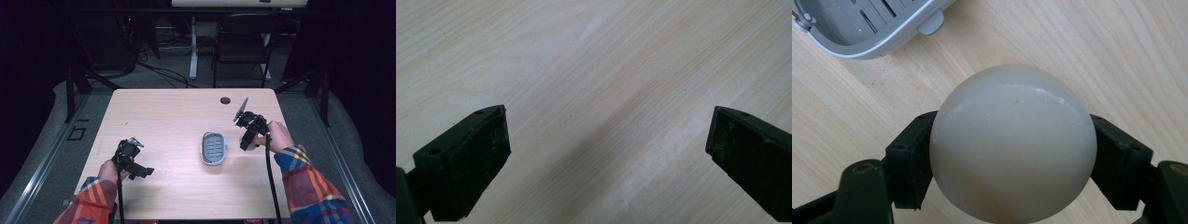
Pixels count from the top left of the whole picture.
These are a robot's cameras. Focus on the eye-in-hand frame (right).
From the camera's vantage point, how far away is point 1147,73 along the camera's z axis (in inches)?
7.38

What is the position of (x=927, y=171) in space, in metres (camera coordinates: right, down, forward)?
(-0.025, 0.023, 0.080)

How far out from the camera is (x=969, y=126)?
7.1cm

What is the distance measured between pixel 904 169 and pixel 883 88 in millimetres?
139

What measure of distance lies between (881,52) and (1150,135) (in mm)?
251

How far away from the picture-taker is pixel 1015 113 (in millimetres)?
69

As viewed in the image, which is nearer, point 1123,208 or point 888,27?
point 1123,208

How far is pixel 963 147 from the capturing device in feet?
0.243

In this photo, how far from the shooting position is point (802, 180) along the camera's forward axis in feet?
0.649

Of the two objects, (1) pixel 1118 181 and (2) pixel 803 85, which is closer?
(1) pixel 1118 181

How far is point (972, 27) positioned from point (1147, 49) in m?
0.158

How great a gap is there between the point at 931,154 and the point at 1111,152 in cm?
6.7

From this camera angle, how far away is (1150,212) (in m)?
0.063

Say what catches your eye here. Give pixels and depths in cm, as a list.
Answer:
- rounded cream-white soap bar (1014, 142): 7.2 cm

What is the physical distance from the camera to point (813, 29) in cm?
12.7

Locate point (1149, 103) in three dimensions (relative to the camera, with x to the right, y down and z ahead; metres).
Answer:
(0.154, -0.007, 0.194)

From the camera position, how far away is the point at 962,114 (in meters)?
0.070
